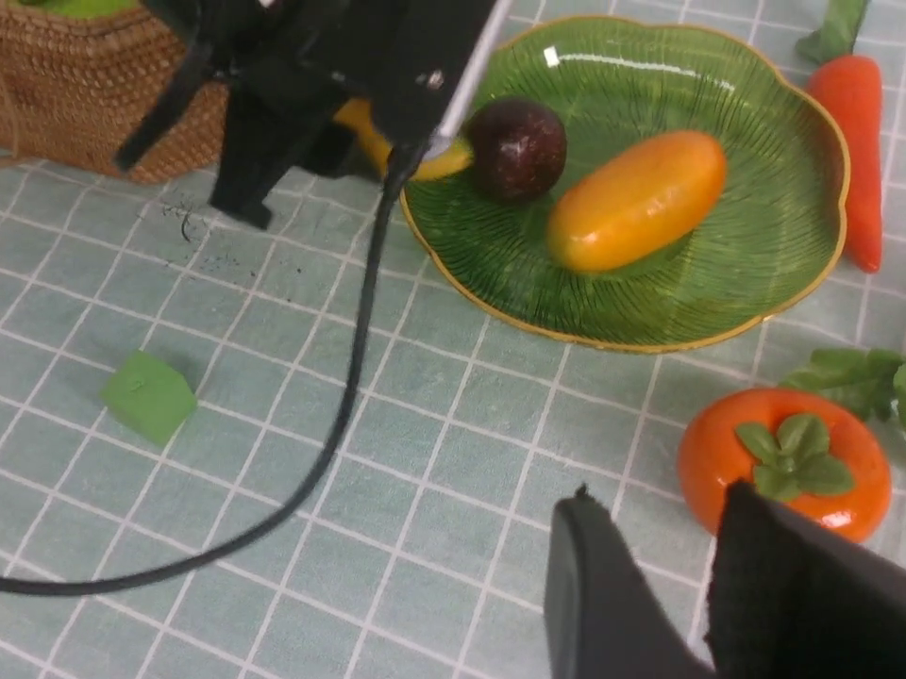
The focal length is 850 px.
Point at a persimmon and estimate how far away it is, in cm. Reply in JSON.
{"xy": [784, 461], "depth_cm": 38.9}
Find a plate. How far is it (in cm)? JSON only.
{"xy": [762, 235], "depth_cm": 50.6}
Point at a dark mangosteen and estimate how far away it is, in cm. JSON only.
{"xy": [516, 149], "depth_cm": 49.7}
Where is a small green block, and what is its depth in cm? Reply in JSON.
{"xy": [147, 395], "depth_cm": 47.4}
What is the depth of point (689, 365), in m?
0.48
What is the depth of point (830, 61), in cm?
53.7
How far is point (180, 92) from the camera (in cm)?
32.3
